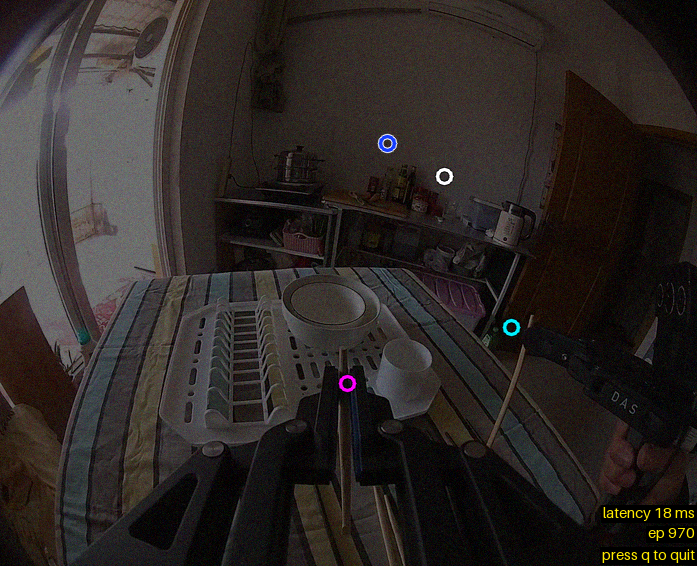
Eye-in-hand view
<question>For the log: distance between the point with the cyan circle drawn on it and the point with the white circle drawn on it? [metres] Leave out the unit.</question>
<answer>1.08</answer>
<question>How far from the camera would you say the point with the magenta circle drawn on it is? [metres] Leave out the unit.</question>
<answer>0.12</answer>
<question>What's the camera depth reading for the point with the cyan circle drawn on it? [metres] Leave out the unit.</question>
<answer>1.54</answer>
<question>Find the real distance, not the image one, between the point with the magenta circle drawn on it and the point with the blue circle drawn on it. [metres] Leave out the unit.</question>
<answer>1.75</answer>
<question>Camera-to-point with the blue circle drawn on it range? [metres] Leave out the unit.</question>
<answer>1.47</answer>
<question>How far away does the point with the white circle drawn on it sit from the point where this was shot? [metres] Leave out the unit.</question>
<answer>1.50</answer>
